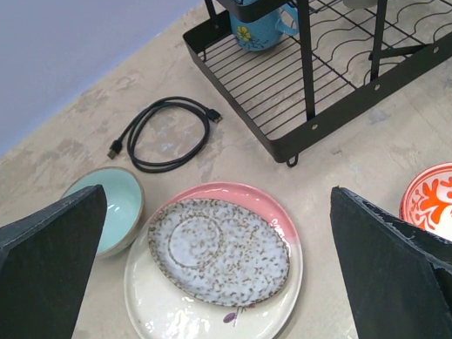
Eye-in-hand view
Does the part of the teal bowl seen at <118, 180> fall inside the left half of the frame? yes
The teal bowl seen at <118, 180> never gets reached by a sideways scan starting at the image centre if the scan goes which way, left or right? right
A person stands in front of the camera, facing it. Which of their hands, left or right, is farther from the dish rack seen at <423, 28>? right
